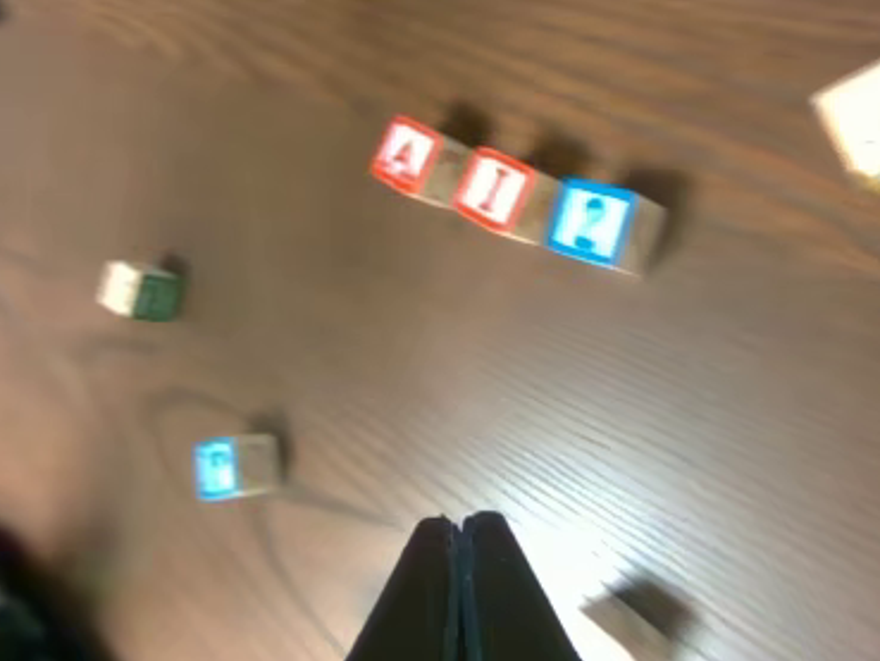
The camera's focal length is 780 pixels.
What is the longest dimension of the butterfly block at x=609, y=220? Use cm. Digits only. 4.5
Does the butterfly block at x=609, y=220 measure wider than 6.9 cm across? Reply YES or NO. NO.
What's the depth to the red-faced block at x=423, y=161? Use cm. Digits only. 34.7
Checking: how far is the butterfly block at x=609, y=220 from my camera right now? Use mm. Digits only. 290
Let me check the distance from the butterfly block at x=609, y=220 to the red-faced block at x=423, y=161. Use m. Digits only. 0.097
